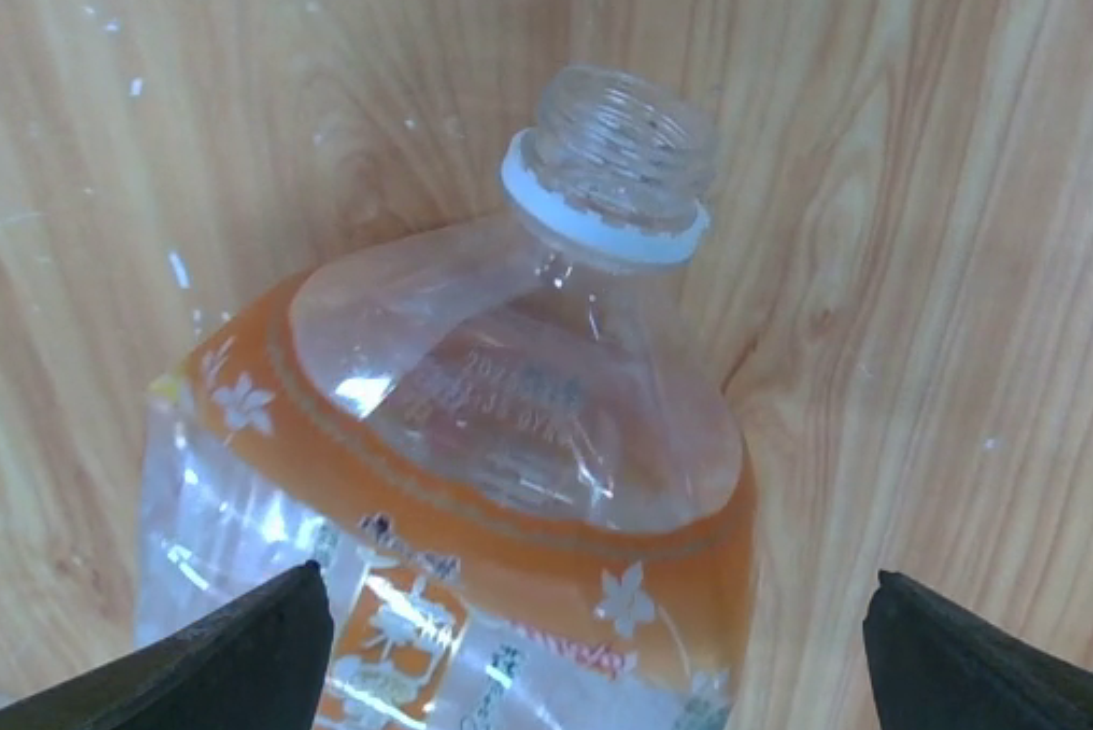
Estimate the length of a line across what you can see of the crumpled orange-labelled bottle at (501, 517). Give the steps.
Real span ≈ 11.3 cm
Opposite edges: (140, 568), (753, 482)
Span in pixels = √((753 − 140)² + (568 − 482)²) = 619 px
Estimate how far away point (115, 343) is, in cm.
21.8
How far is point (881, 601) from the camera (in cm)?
14.3
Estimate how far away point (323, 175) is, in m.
0.179
